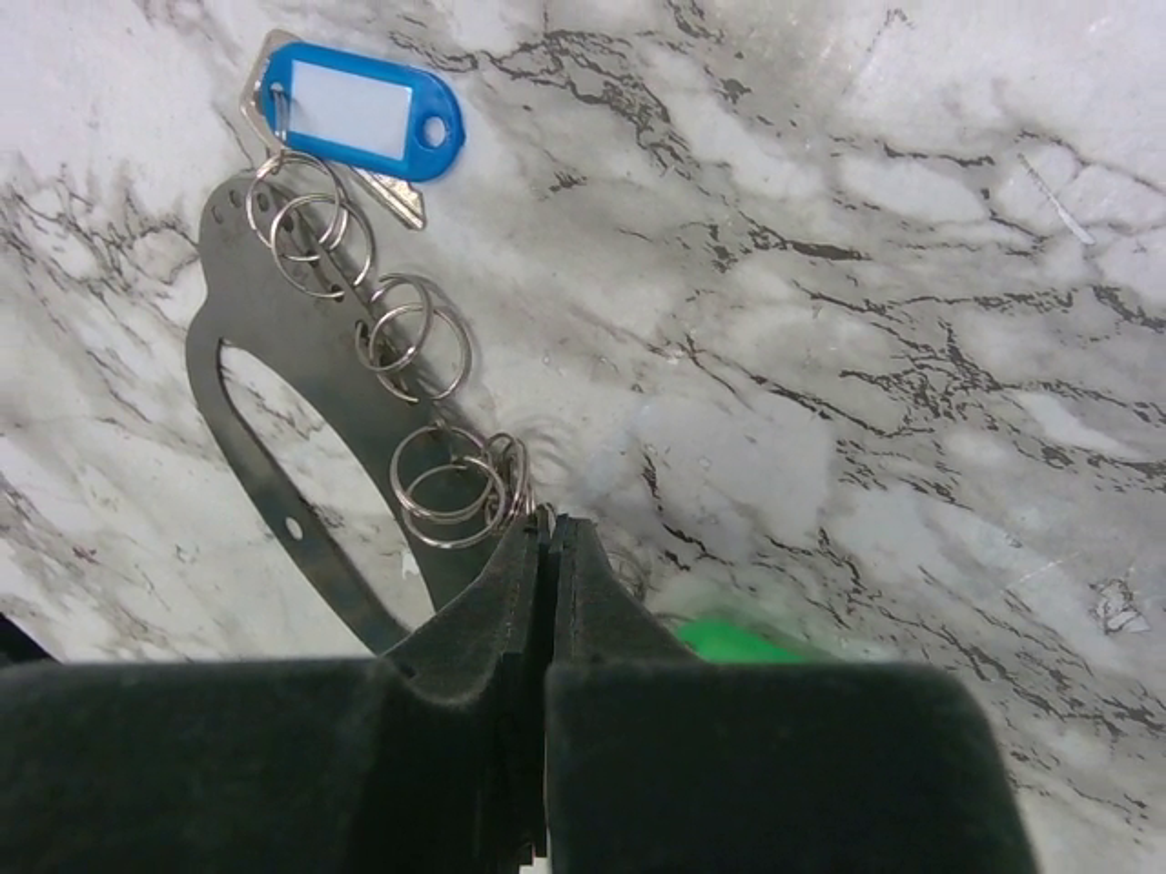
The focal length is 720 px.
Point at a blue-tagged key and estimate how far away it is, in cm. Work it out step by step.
Pixel: (383, 117)
Edge pixels: (350, 164), (376, 59)
Apparent size = √((376 − 350)² + (164 − 59)²) = 108 px
True size ≈ 2.2 cm
Distance from the camera = focal length × true size / apparent size = 720 × 2.2 / 108 = 14.7 cm
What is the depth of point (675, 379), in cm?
14.7
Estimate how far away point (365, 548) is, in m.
0.201
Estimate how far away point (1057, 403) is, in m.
0.122
